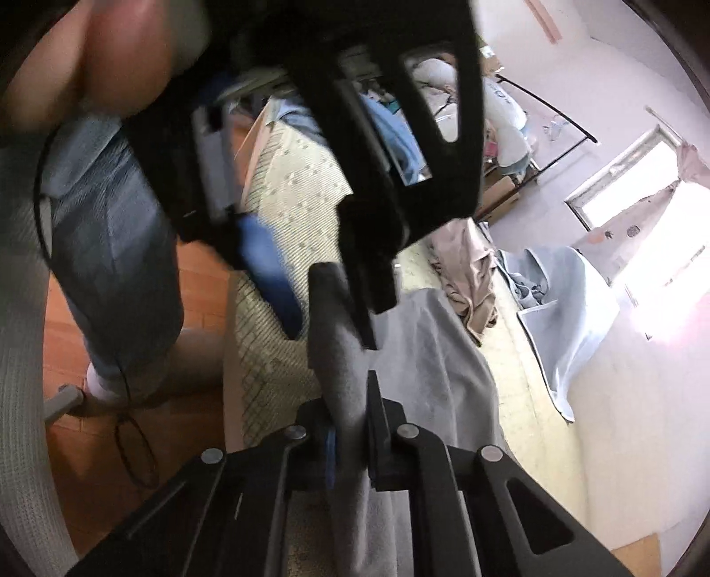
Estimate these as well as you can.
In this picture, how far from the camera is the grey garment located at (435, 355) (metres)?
0.277 m
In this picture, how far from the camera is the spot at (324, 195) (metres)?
0.345 m
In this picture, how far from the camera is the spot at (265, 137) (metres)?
0.324 m
